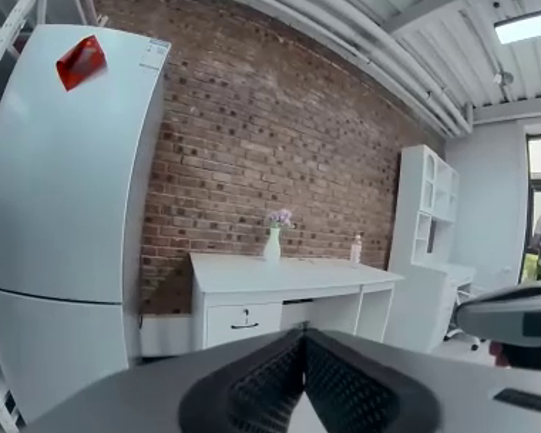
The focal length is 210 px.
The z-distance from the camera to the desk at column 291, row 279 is 0.92 m.
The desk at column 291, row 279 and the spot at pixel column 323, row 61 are 1.73 m apart.
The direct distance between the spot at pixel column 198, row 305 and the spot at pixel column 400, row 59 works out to 2.35 m.
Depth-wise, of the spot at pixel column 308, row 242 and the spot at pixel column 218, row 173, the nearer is the spot at pixel column 218, row 173.
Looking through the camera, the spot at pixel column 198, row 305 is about 0.91 m away.
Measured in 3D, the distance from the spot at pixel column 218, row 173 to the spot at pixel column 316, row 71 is 1.15 m.
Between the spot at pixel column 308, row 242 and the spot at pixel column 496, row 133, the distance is 3.00 m.
